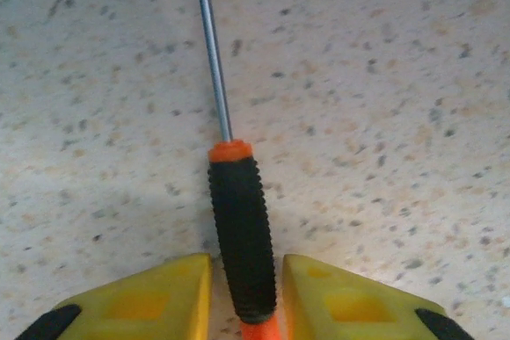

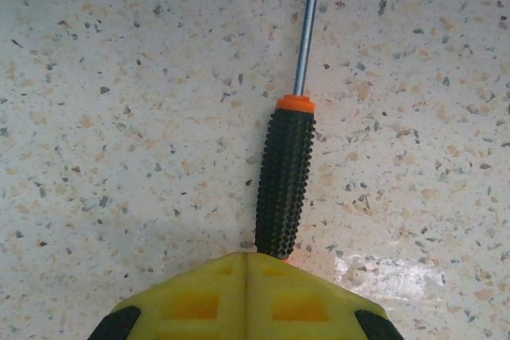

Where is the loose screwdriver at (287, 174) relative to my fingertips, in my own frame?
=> right: 1.2 centimeters, up: 2.1 centimeters, forward: 1.7 centimeters
